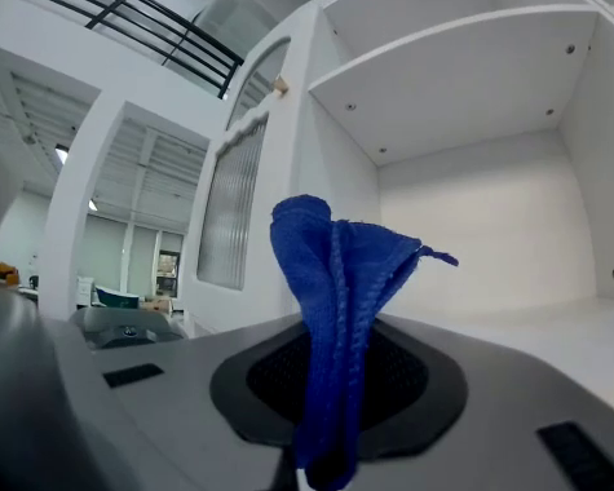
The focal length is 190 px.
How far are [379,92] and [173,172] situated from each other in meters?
2.809

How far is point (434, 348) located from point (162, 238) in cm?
655.3

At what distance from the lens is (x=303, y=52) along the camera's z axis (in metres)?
0.224

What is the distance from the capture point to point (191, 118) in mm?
1324

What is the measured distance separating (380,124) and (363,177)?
0.328ft

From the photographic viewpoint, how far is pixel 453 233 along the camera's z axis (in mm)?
288

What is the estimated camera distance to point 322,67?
24.1cm

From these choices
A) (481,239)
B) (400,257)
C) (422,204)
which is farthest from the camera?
(422,204)

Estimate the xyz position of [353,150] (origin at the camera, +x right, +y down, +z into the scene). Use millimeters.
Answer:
(77, -164, 305)

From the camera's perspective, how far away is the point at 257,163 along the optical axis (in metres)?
0.254

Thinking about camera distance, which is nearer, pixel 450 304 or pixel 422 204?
pixel 450 304

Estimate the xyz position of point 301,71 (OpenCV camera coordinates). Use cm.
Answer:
(-1.7, -23.9, 21.3)

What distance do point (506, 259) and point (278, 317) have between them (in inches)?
13.81

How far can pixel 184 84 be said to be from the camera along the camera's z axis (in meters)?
1.222

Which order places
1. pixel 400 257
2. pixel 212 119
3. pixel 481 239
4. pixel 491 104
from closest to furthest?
pixel 400 257, pixel 491 104, pixel 481 239, pixel 212 119

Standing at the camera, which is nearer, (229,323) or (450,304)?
(229,323)

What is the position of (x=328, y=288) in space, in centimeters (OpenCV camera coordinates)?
(1.0, 2.0, 8.8)

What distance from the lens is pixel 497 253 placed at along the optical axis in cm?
23.4

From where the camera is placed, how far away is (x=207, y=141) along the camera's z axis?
149.0cm

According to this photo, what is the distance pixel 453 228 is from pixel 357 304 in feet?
1.042

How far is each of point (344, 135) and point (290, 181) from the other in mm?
164

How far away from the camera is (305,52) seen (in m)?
0.220

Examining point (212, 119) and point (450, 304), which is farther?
point (212, 119)
